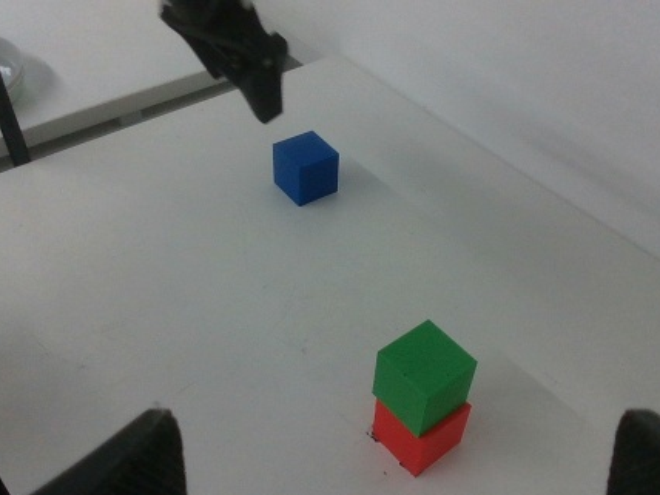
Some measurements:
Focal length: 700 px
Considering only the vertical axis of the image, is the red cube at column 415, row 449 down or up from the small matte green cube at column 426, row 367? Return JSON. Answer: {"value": "down"}
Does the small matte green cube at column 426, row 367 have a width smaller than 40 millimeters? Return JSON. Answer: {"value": false}
